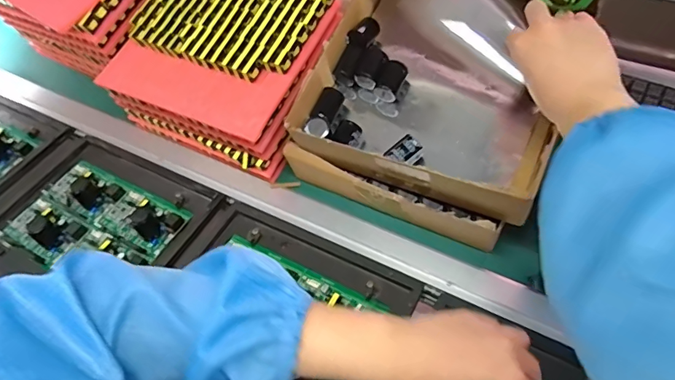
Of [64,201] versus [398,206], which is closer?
[398,206]

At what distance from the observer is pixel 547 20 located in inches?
16.04

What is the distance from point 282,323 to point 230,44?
38.5cm

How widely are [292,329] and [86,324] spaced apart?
142 millimetres

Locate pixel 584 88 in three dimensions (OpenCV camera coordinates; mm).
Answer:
(202, -83, 370)

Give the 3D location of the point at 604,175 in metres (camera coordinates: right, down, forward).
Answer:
(0.170, -0.009, 0.287)

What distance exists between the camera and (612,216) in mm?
272

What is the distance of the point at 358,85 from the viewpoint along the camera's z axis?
0.578m

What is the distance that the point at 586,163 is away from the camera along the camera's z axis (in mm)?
300

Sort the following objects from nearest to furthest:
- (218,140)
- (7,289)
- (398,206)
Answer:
(7,289) → (398,206) → (218,140)

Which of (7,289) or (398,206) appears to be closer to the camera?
(7,289)

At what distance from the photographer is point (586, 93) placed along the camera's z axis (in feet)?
1.207

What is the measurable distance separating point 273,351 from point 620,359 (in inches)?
8.57

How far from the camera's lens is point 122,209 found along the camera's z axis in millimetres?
622

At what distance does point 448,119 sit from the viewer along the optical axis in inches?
22.73

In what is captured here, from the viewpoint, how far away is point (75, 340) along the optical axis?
0.305 meters

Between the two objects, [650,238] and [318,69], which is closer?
[650,238]

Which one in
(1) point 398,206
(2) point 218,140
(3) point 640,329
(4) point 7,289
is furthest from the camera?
(2) point 218,140

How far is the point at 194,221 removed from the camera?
1.972 ft

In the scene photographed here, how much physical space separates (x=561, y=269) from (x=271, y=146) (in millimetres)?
384

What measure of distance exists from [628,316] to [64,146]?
755 mm

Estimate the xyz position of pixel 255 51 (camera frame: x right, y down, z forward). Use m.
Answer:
(-0.103, -0.173, 0.567)

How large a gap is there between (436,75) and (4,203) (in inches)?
24.82
